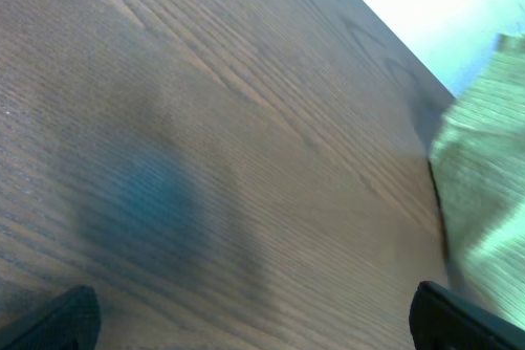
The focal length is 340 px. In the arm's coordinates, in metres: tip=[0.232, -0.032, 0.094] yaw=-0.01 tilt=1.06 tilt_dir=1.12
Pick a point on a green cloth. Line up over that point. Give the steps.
Green cloth: pixel (505, 154)
Where the gripper would land: (119, 318)
Gap right in the image ~ 0.368 m
Gap up in the image ~ 0.183 m
Image right, in the arm's axes = (cos(yaw), sin(yaw)) = (cos(-0.01), sin(-0.01)) = (1.000, -0.010)
Image up, in the arm's axes = (-sin(yaw), cos(yaw)) = (0.010, 1.000)
Move = gap right * image right + gap up * image up = 0.368 * (1.000, -0.010) + 0.183 * (0.010, 1.000) = (0.370, 0.179) m
New position = tip + move = (0.232, -0.032) + (0.370, 0.179) = (0.602, 0.147) m
Distance to move = sqrt(0.370**2 + 0.179**2) = 0.411 m
Lined up before moving (within 0.02 m)? 0.411 >= 0.02, so no
